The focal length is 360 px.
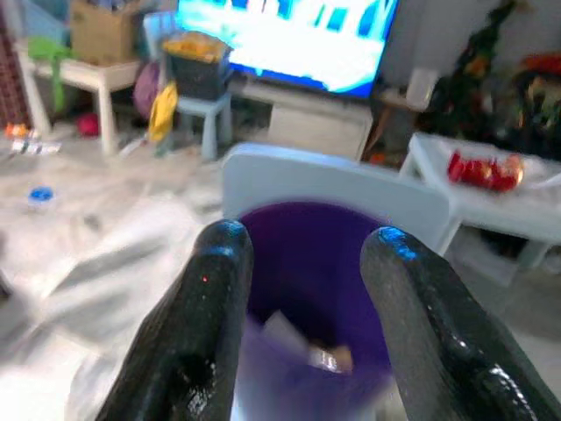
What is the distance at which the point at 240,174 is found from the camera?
1.853 feet

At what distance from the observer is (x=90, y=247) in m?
1.186

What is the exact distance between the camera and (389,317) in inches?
3.15

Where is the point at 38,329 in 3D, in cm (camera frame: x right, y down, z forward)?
(-63.4, 31.9, 92.1)

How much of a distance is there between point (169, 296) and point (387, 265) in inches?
1.93

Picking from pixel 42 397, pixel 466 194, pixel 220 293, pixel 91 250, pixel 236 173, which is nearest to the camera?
pixel 220 293

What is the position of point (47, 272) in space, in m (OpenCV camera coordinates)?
(-0.709, 0.198, 1.072)

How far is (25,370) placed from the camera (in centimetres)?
83.8

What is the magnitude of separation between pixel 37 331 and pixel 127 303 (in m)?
0.219

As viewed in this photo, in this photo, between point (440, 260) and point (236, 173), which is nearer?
point (440, 260)

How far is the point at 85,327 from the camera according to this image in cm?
94.2

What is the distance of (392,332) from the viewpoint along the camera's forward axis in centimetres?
7.7

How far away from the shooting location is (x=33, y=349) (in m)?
0.879

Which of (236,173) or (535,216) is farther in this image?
(535,216)

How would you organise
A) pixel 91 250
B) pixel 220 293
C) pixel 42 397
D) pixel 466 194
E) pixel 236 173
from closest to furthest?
pixel 220 293
pixel 236 173
pixel 42 397
pixel 466 194
pixel 91 250

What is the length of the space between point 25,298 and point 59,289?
0.079m

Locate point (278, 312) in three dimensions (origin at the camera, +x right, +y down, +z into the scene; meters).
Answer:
(-0.006, 0.182, 0.612)

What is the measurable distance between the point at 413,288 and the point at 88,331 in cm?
106.6

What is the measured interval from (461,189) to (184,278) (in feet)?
3.446

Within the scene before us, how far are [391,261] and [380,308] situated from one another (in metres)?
0.013

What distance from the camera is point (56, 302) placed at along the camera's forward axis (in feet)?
3.260

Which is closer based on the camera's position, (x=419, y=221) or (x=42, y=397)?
(x=419, y=221)

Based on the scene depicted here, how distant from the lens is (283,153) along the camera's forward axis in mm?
568
